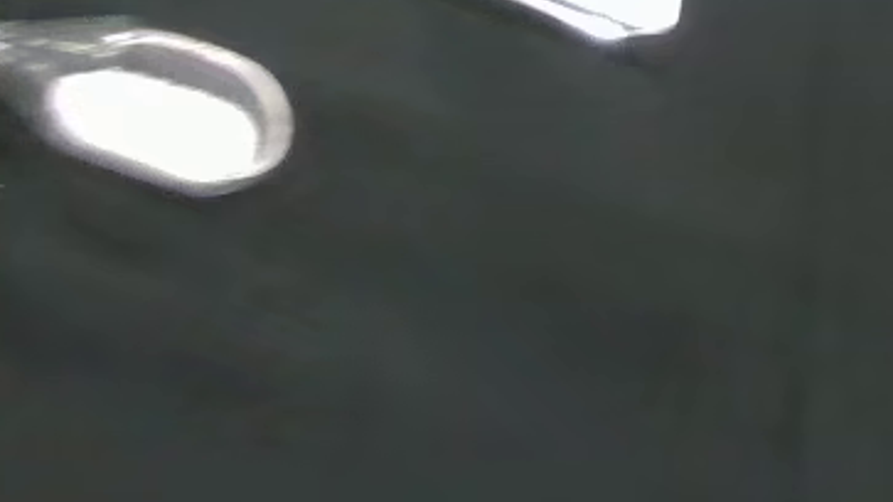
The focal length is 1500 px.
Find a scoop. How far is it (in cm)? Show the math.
Position in the image: (173, 111)
Edge pixels: (44, 138), (83, 21)
Apparent span = sqrt((83 - 44)^2 + (138 - 21)^2) = 123 px
Physical span ≈ 3.2 cm
Depth = focal length * physical span / apparent span = 1500 * 3.2 / 123 = 39.0 cm
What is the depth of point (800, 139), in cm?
47.6
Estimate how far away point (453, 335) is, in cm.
39.7
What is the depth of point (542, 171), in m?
0.431
